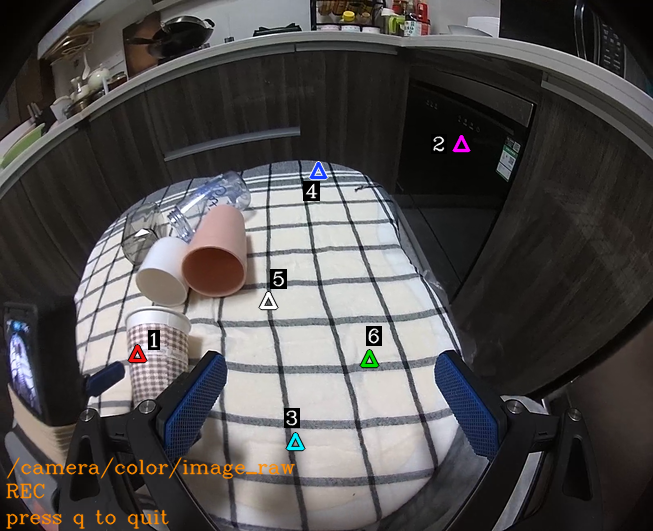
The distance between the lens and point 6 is 227 mm.
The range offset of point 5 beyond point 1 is 111 mm.
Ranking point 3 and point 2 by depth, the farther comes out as point 2.
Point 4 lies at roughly 462 mm from the camera.
